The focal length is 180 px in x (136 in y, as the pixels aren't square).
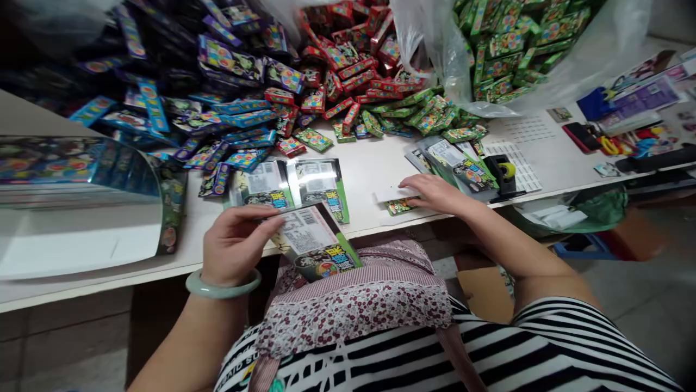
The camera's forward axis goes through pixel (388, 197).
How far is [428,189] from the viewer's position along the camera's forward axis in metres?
0.305

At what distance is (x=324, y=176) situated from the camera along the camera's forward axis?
380mm

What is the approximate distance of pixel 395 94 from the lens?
0.378 m

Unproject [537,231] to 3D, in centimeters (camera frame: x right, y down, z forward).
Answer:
(47.1, 14.1, 55.3)

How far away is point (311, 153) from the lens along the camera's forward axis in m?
0.401

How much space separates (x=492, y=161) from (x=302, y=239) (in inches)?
18.13

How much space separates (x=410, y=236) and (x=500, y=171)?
330mm

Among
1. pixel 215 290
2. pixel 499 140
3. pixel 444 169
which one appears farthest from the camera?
pixel 499 140

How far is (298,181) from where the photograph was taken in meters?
0.365

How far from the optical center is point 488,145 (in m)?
0.526

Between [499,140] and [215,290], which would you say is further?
[499,140]

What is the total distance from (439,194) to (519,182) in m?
0.345

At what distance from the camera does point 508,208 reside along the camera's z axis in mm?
529

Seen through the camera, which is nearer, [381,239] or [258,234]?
[258,234]

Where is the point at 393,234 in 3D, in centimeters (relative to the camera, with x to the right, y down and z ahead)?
(1.4, 13.1, 47.6)

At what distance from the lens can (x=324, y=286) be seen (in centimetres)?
22.5

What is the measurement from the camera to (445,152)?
42.0cm

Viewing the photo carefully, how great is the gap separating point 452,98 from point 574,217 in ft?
2.276

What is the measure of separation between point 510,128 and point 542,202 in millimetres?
365

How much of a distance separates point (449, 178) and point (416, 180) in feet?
0.444

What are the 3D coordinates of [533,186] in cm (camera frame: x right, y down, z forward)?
(41.6, -4.1, 50.2)

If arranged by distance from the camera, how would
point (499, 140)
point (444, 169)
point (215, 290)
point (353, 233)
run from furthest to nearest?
point (499, 140)
point (444, 169)
point (353, 233)
point (215, 290)

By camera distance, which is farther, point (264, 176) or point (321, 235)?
point (264, 176)
